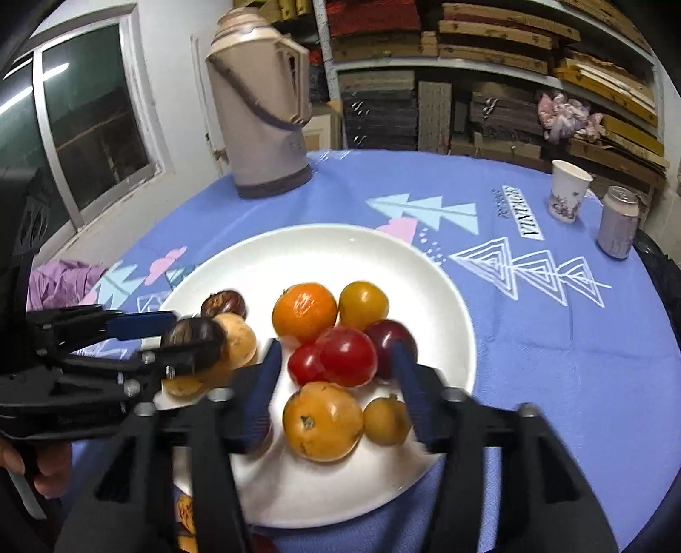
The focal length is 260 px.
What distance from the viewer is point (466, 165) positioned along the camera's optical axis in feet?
1.507

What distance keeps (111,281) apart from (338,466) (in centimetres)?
43.5

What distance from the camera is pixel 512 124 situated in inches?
33.50

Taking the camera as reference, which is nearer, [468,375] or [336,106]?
[468,375]

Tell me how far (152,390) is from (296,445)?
7.6cm

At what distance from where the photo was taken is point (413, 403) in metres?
0.075

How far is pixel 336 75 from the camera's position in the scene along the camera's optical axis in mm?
1058

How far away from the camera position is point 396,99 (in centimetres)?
104.6

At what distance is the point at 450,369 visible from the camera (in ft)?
0.473

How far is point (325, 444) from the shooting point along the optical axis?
0.110 meters

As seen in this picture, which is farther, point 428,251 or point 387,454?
point 428,251

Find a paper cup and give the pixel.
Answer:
(568, 196)

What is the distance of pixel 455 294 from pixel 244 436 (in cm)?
16.0

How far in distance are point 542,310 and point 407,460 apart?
184 mm

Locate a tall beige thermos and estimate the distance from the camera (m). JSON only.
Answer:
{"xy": [264, 111], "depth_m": 0.335}

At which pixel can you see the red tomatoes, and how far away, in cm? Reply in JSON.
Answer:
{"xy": [347, 355], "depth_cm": 13.1}

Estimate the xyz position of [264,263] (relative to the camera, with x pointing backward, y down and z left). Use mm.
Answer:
(-262, -17, 75)

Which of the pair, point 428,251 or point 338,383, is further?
point 428,251

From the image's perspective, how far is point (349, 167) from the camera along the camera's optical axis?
1.600 ft

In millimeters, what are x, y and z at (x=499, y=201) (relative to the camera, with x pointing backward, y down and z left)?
(-337, -122, -254)

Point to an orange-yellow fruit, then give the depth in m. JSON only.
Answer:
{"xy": [321, 421], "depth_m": 0.115}

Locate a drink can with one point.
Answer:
(619,221)
